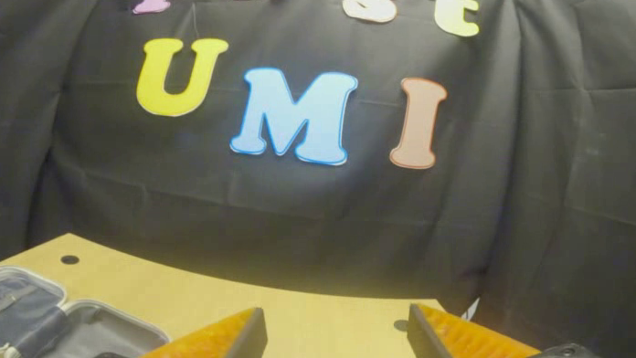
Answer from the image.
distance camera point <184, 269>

Close to 825 mm.

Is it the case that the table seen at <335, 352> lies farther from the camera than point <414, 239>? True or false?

false

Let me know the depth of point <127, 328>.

Depth: 349 mm.

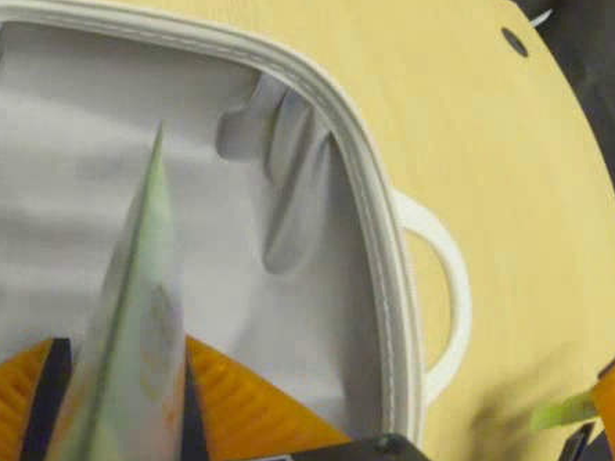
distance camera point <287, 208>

Close to 231 mm.

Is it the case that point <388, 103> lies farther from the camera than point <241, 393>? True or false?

true

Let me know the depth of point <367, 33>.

Depth: 403 mm.

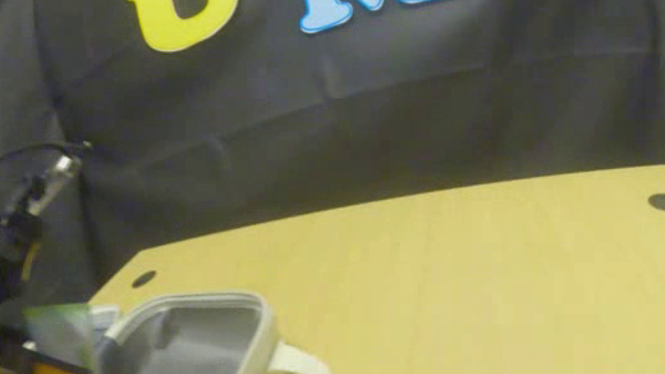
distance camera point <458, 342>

Close to 328 mm.

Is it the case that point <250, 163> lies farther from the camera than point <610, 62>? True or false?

true

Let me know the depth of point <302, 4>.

Depth: 734 mm.

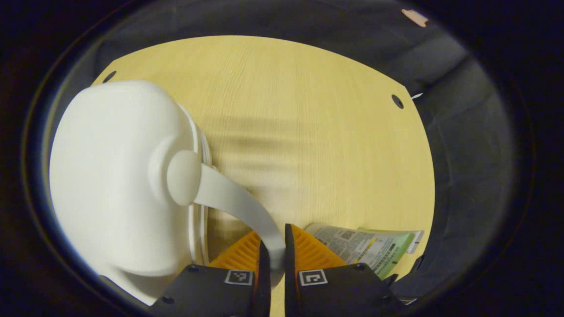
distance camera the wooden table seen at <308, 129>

Close to 242 mm.

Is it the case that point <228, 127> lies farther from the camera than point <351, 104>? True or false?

false

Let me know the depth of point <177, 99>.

Depth: 200 mm.

